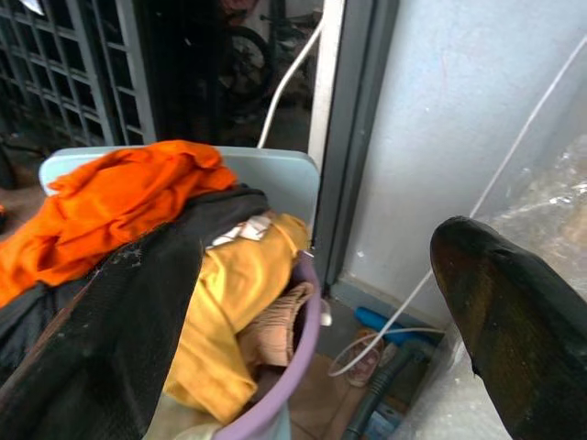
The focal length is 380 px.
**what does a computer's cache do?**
It keeps recently or often used data somewhere quick to reach so it doesn't have to be fetched from slower storage again.

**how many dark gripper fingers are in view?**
Two

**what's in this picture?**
A heap of clothes in a tub on a pale blue chair, next to a doorway and a pale wall, with white cables, clear plastic wrap and two dark gripper fingers in the foreground.

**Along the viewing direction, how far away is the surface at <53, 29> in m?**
1.164

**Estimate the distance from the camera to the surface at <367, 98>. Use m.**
0.758

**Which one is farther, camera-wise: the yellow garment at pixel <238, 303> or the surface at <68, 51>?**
surface at <68, 51>

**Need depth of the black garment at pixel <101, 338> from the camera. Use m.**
0.057

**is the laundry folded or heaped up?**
Heaped up, not folded

